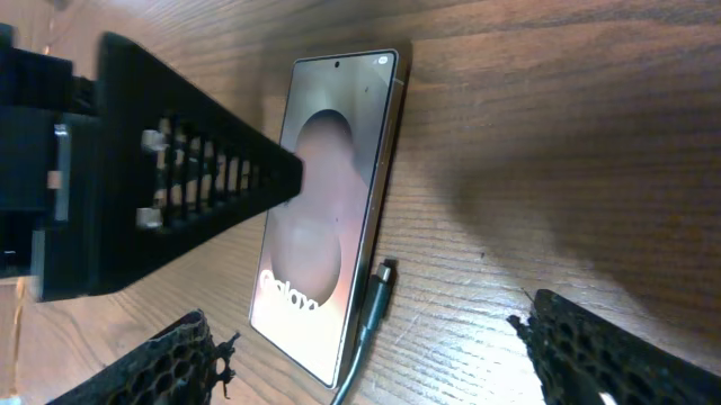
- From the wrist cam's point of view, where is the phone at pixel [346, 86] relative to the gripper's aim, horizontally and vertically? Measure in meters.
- 0.006 m left and 0.047 m up
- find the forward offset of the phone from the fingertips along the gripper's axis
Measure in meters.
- about 0.120 m
